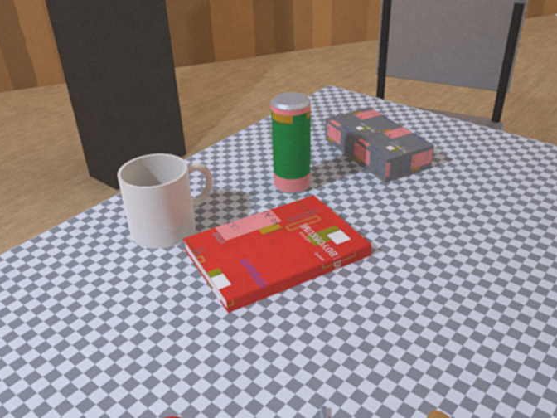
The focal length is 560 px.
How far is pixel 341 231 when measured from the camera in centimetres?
68.2

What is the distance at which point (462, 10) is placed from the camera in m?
1.632

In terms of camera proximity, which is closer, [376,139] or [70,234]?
[70,234]

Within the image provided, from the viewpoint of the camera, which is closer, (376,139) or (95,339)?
(95,339)

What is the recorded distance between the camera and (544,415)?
1.572 ft

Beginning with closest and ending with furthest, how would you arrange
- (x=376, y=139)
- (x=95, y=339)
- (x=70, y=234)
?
(x=95, y=339) → (x=70, y=234) → (x=376, y=139)

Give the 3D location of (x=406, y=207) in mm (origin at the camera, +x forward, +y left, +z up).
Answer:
(752, -173, 2)

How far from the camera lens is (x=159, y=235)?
0.684 metres

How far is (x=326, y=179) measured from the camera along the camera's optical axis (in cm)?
82.0

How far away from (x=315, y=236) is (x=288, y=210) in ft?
0.220

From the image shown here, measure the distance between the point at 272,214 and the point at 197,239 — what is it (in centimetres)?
10.3

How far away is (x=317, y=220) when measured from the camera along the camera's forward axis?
70.5 centimetres

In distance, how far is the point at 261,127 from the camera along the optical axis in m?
0.975

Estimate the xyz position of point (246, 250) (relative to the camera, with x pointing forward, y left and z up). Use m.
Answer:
(0.658, 0.038, -0.048)

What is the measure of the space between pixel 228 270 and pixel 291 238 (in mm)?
92

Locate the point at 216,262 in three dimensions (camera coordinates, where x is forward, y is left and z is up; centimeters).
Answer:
(64.0, 7.1, -6.1)

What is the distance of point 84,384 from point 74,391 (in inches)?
0.42

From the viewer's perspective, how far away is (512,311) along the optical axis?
58.4 centimetres

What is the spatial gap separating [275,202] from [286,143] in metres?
0.085

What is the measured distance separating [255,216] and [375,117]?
0.307 metres

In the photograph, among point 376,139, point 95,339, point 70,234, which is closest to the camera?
point 95,339

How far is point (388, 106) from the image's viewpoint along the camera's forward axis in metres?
1.033
